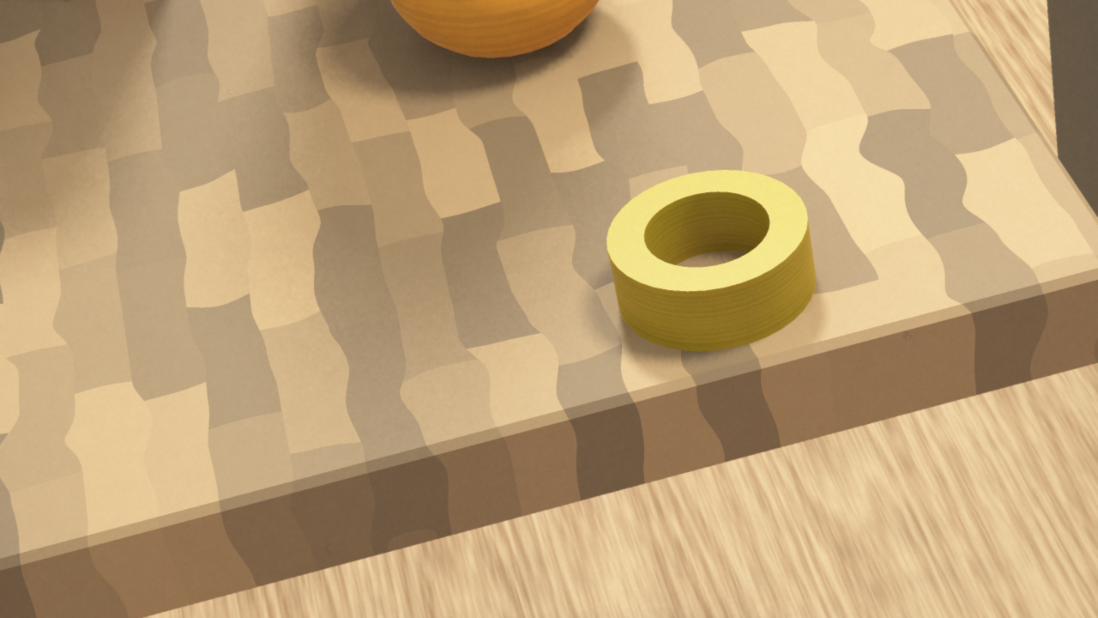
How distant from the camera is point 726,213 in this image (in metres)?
0.70

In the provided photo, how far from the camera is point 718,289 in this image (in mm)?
660

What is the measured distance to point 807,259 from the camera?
2.216 feet

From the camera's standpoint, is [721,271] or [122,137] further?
[122,137]

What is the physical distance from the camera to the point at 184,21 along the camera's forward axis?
84.8cm

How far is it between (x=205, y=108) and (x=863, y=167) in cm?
20.5

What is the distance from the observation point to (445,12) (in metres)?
0.77

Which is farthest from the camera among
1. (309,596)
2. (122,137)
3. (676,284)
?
(309,596)

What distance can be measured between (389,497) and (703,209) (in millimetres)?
111

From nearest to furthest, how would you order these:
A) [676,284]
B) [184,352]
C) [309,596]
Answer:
1. [676,284]
2. [184,352]
3. [309,596]

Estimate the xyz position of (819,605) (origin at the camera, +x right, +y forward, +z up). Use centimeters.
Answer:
(16.6, 165.5, -18.2)

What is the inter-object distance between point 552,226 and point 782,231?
0.08m

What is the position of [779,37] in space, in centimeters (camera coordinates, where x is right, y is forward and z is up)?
(6.7, 78.1, 7.9)

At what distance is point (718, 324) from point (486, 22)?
0.472ft

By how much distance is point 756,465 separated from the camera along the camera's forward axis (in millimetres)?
1768

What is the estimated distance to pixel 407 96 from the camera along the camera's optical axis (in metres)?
0.79

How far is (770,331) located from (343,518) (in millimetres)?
115

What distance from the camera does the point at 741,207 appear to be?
69.2 cm

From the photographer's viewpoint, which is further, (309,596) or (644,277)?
(309,596)

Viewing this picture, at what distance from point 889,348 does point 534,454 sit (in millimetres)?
92

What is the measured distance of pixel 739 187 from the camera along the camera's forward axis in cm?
69.2

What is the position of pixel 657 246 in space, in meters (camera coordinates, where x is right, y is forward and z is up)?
(0.028, 0.694, 0.016)
